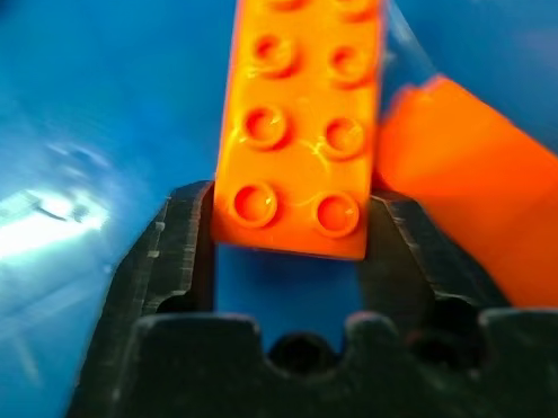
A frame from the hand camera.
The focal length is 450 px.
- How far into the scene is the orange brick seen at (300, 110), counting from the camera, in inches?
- approximately 3.7 inches
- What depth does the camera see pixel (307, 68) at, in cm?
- approximately 9.5 centimetres
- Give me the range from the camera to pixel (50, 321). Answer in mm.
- approximately 106 millimetres
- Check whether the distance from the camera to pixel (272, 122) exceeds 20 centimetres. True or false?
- false
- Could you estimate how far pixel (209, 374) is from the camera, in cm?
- approximately 5.2 centimetres
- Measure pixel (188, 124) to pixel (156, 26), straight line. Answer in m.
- approximately 0.033 metres
